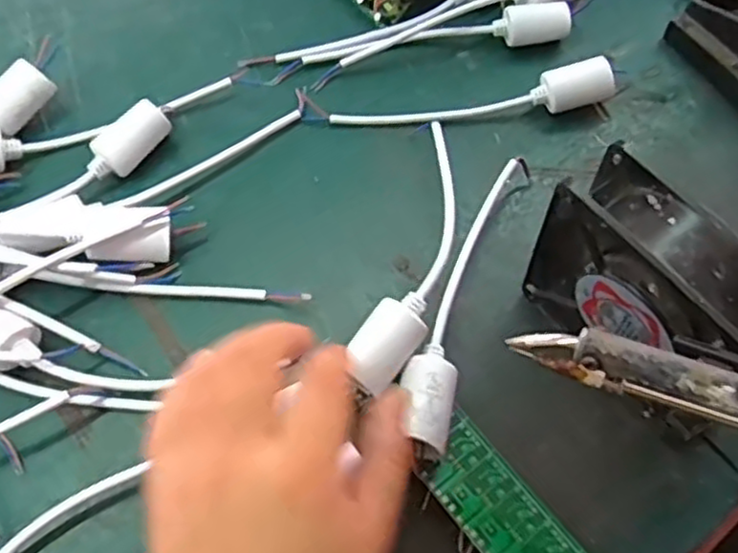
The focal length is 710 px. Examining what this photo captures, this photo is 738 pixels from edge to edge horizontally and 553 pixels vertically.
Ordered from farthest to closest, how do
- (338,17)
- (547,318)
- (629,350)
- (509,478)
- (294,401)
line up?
(338,17) → (547,318) → (509,478) → (294,401) → (629,350)

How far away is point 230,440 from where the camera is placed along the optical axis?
27.6 centimetres

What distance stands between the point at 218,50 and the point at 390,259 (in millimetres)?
210

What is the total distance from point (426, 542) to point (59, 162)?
0.318m

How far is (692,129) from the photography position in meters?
0.456

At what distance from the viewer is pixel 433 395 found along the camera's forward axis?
347 mm

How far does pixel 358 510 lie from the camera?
0.281 m

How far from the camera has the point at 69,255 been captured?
1.331 ft

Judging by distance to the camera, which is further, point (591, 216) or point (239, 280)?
point (239, 280)

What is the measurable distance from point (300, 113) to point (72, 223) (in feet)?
0.506

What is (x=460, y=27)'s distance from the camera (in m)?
0.500

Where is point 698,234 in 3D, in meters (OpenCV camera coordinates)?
(0.141, -0.018, 0.291)

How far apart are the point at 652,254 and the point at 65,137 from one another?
0.368 m

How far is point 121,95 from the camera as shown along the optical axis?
1.606 ft

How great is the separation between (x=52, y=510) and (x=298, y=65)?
30.4 centimetres

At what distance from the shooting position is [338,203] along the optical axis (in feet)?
1.446

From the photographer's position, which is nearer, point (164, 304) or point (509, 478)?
point (509, 478)

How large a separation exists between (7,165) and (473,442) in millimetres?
329

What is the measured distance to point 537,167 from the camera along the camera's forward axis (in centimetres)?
45.4

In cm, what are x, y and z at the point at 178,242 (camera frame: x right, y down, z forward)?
(-11.2, -2.2, 43.6)

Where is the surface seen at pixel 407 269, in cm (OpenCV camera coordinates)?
(2.4, -0.5, 42.3)

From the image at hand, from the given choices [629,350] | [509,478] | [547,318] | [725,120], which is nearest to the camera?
[629,350]

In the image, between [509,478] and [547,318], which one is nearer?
[509,478]
